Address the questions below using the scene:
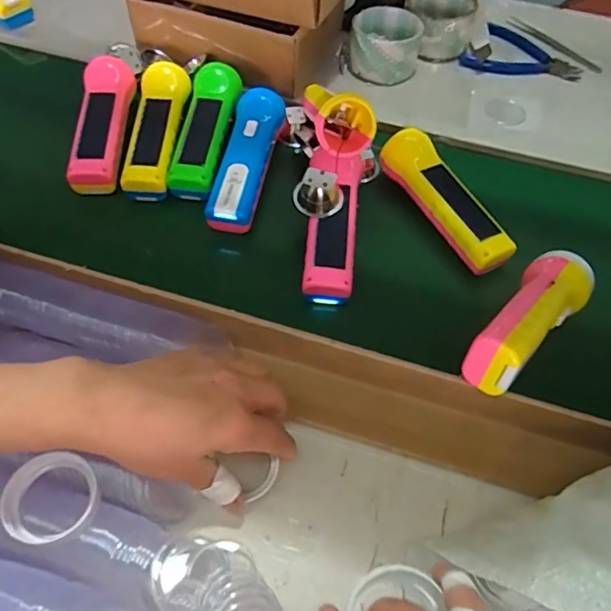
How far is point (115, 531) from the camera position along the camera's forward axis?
0.327m

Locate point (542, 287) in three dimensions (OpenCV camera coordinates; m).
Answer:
(0.180, -0.014, 0.401)

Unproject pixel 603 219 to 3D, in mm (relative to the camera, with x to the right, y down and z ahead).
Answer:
(303, -88, 538)

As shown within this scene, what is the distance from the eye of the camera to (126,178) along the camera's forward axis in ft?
1.642

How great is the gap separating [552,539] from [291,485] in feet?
0.545

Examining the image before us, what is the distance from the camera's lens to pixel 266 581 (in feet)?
1.122

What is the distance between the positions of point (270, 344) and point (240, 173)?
0.182 meters

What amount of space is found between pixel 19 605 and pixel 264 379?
0.192 metres

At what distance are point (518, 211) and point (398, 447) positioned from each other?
0.296 meters

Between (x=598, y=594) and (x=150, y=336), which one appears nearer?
(x=598, y=594)

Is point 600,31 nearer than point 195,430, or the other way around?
point 195,430

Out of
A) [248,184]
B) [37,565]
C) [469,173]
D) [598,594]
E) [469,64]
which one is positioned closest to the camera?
[598,594]

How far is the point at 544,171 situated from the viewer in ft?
1.877

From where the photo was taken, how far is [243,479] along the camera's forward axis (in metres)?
0.369

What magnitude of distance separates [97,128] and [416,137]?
1.038 feet

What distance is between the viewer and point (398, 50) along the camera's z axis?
608mm

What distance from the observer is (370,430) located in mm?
392

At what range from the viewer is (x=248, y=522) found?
0.360 m

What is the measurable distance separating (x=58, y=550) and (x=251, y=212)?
0.308m

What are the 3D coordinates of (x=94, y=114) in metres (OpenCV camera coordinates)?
(-0.215, -0.195, 0.540)

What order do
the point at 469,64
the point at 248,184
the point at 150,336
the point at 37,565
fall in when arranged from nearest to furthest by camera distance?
the point at 37,565 → the point at 150,336 → the point at 248,184 → the point at 469,64

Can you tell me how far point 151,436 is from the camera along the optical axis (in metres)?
0.285
